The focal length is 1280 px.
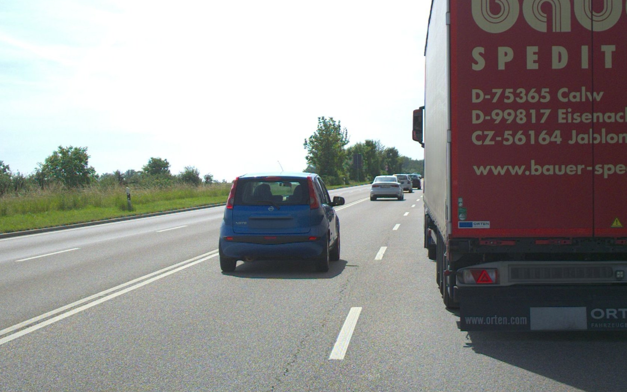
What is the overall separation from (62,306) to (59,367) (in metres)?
4.94

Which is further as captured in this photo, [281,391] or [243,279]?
[243,279]

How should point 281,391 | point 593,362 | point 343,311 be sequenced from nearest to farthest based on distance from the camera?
1. point 281,391
2. point 593,362
3. point 343,311

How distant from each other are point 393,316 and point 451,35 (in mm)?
4045

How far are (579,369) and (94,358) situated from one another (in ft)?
13.0

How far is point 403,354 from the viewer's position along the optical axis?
1115cm

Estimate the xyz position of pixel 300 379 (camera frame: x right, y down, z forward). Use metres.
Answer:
(-0.09, 1.36, 9.64)

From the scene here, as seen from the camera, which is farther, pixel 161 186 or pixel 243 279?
pixel 161 186

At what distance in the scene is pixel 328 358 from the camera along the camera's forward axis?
10.7 m

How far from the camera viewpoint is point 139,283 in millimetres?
17731

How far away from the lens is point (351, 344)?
37.9ft

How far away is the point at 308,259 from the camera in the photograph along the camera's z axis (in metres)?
18.2

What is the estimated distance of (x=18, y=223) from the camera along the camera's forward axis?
3518 cm

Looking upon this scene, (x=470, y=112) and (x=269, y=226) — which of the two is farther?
(x=269, y=226)

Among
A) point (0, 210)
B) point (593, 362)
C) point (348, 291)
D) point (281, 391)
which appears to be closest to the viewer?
point (281, 391)

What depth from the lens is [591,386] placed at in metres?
9.31

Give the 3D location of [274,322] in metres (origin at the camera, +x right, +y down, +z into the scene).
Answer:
(-0.40, 1.30, 13.27)

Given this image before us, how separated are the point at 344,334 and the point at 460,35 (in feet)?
10.5

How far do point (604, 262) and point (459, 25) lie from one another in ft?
11.4

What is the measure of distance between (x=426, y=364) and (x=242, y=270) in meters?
9.99

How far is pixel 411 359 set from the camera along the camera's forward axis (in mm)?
10688

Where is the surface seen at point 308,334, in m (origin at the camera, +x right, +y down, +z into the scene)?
(-0.05, 1.30, 12.23)

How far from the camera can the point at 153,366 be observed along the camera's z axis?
404 inches
